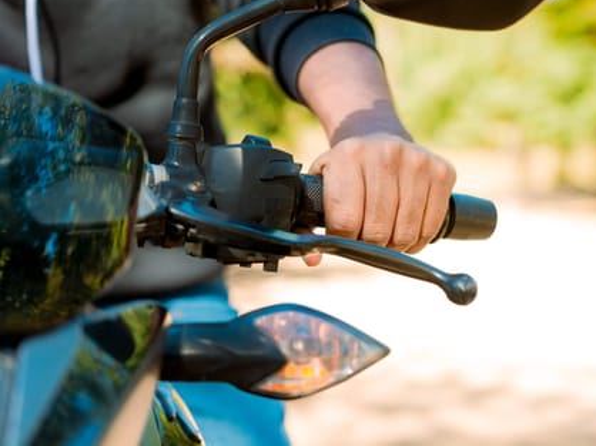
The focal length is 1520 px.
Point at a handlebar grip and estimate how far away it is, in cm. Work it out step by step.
Pixel: (452, 228)
Edge pixels: (300, 201), (496, 221)
Size in pixels = sqrt((496 - 300)**2 + (221 - 201)**2) = 197 px
Physical size ~ 13.1 cm
Distance = focal length * physical size / size in pixels = 1520 * 13.1 / 197 = 101.1 cm
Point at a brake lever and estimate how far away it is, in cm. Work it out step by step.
Pixel: (311, 242)
Edge pixels: (168, 214), (476, 285)
Size in pixels = sqrt((476 - 168)**2 + (285 - 214)**2) = 316 px
Physical size ~ 15.9 cm
Distance = focal length * physical size / size in pixels = 1520 * 15.9 / 316 = 76.5 cm
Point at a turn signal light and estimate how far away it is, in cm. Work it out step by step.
Pixel: (312, 351)
Edge pixels: (255, 325), (387, 354)
Size in pixels = sqrt((387 - 255)**2 + (354 - 325)**2) = 135 px
Physical size ~ 6.7 cm
Distance = focal length * physical size / size in pixels = 1520 * 6.7 / 135 = 75.4 cm
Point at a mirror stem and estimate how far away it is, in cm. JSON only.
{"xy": [224, 29], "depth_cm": 83.9}
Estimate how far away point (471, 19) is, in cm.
89.1
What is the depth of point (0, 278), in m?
0.690
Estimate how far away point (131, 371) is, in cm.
67.0
